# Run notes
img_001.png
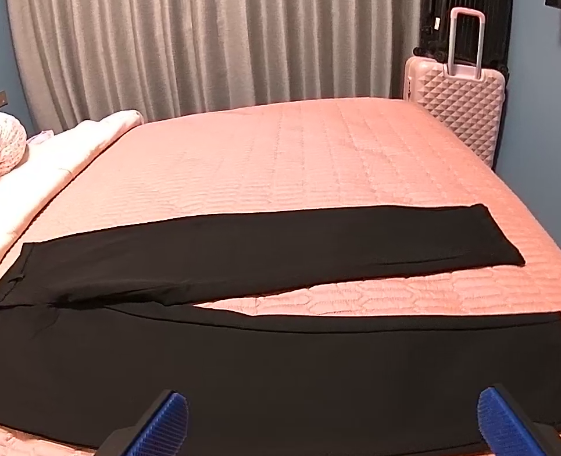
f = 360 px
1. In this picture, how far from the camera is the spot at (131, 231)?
~66.0 centimetres
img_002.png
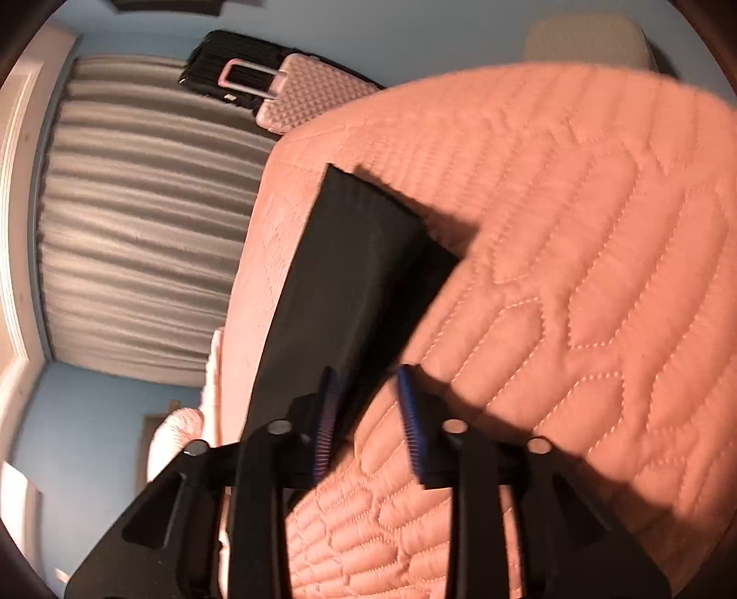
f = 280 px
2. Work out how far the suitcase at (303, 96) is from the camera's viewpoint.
~111.4 centimetres
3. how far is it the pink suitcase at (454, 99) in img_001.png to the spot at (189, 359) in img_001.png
~148.6 centimetres
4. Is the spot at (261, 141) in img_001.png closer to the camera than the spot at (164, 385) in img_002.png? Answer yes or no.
yes
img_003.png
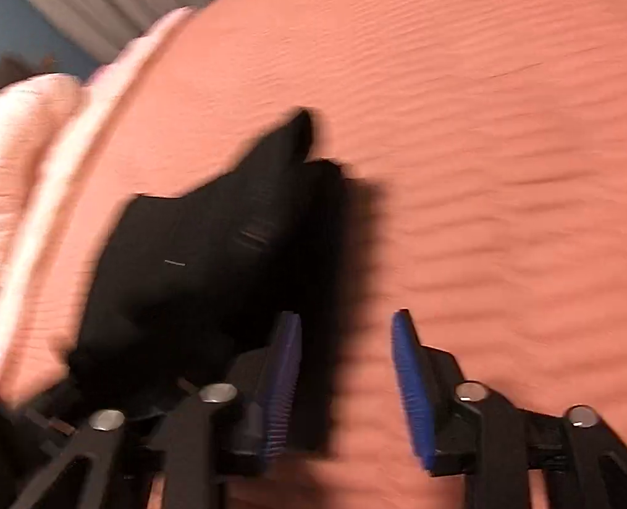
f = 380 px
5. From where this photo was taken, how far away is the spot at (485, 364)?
~18.4 centimetres
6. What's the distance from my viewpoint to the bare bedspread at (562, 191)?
~19.9 centimetres
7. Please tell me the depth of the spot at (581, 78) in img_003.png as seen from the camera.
~22.3 centimetres
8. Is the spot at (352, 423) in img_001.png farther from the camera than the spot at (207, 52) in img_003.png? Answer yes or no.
no
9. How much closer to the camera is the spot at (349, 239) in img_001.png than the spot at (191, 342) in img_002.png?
140.7 centimetres
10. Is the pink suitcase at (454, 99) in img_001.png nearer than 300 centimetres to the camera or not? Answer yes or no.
yes
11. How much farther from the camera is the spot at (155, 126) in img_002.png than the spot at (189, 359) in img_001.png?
72.5 centimetres
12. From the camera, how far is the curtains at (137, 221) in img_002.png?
~135.5 centimetres
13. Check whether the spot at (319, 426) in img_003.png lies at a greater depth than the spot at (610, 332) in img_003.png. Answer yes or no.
yes
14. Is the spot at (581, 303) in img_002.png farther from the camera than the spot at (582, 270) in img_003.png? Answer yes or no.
no
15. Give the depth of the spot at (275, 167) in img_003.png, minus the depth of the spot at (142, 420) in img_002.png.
-141.1 centimetres
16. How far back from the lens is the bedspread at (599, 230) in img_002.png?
~6.1 centimetres
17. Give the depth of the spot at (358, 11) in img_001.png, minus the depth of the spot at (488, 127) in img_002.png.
141.5 centimetres
